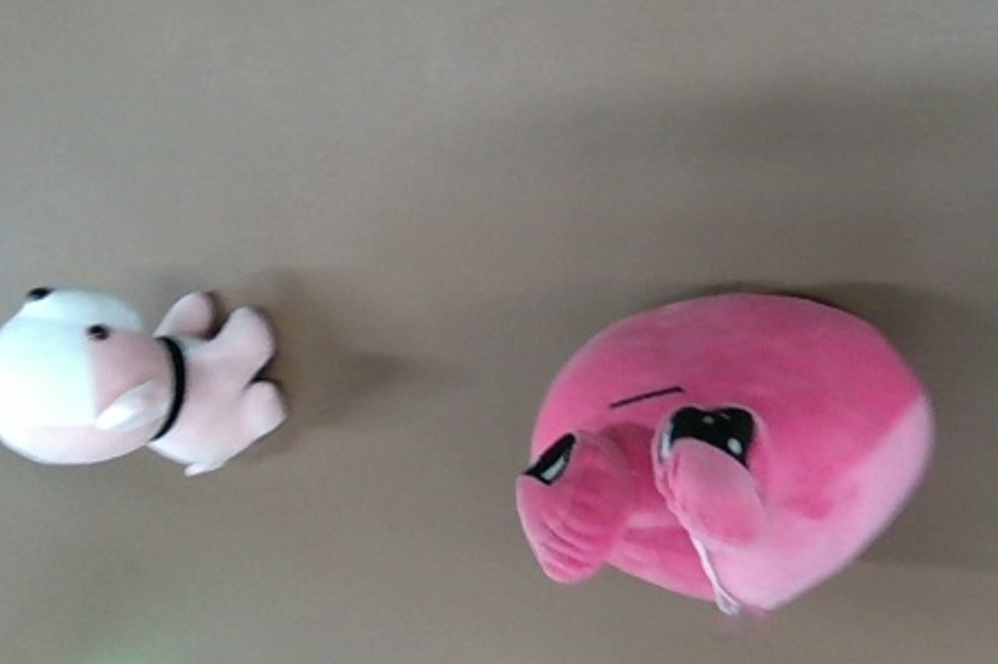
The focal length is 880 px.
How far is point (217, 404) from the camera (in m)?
0.604
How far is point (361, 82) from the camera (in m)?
0.530
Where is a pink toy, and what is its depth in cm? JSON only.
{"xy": [726, 449], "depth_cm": 30.9}
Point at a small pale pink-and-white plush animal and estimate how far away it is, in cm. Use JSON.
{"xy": [109, 377], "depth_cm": 52.3}
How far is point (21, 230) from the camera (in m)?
0.733
